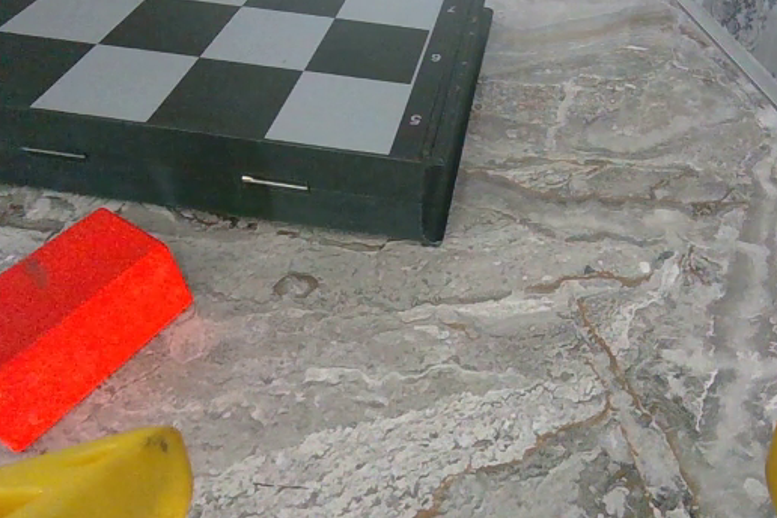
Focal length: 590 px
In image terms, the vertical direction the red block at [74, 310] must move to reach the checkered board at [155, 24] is up.
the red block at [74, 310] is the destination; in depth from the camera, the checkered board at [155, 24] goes closer
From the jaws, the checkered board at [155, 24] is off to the left as seen in the photo.
